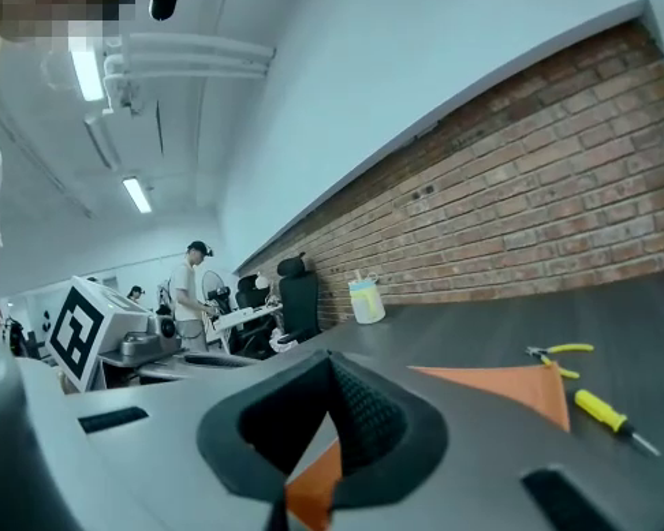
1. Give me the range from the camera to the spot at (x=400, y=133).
about 2.2 ft
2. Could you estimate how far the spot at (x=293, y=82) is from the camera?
about 3.5 ft
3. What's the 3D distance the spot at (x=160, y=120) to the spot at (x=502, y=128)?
about 10.2 ft
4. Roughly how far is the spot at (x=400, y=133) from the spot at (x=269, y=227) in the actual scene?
about 4.8 ft
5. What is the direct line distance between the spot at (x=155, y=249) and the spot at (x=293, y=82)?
about 13.8 ft
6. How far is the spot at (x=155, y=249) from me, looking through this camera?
about 11.3 ft
